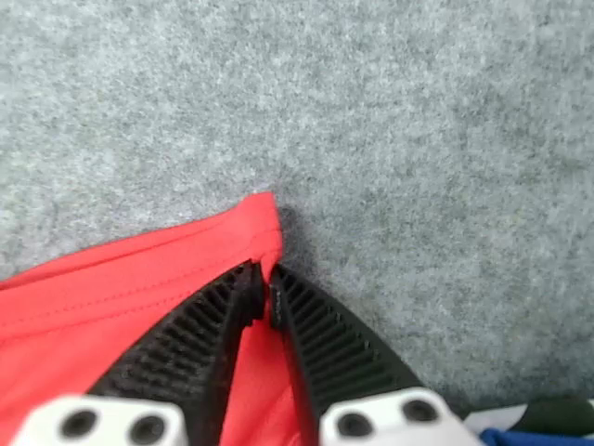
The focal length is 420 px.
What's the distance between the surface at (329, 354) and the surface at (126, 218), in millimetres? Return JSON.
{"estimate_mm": 80}
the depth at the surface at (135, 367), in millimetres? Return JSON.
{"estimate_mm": 86}
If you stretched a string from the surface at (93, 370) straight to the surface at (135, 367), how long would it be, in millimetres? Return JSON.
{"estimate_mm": 54}
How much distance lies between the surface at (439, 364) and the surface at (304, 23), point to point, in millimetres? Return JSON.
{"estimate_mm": 115}
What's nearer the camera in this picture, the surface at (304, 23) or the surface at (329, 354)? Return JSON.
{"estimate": "surface at (329, 354)"}
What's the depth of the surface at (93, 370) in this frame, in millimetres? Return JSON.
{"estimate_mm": 130}
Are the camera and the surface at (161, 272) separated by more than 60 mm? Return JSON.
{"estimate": true}
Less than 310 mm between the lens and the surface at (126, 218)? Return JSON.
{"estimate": true}
